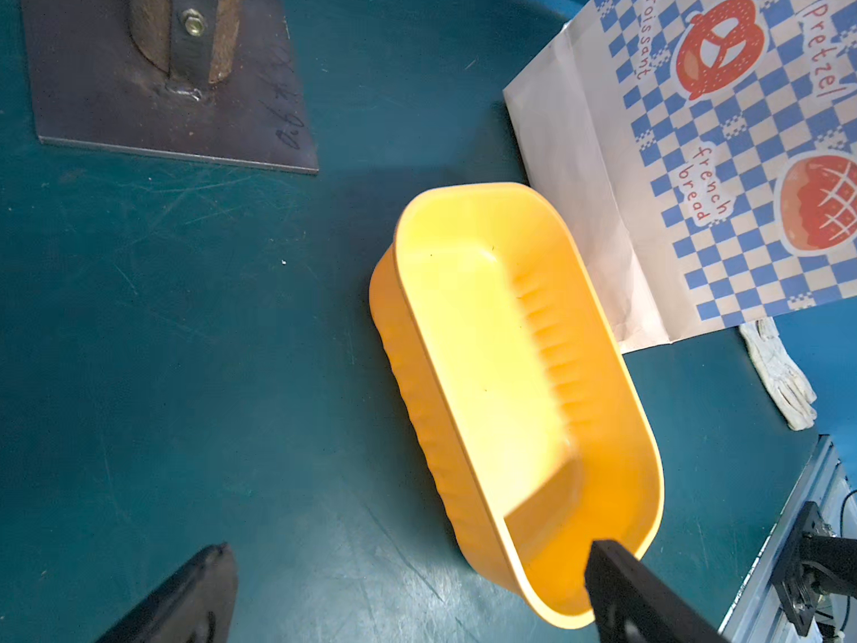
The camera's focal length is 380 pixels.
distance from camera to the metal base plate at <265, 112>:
9.6 inches
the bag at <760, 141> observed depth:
9.8 inches
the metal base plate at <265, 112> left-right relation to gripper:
left
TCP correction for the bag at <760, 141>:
right by 8.9 inches, then up by 2.9 inches
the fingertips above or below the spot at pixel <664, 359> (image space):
below
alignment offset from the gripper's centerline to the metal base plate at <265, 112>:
left by 3.8 inches, then up by 3.6 inches
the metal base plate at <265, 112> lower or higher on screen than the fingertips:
higher
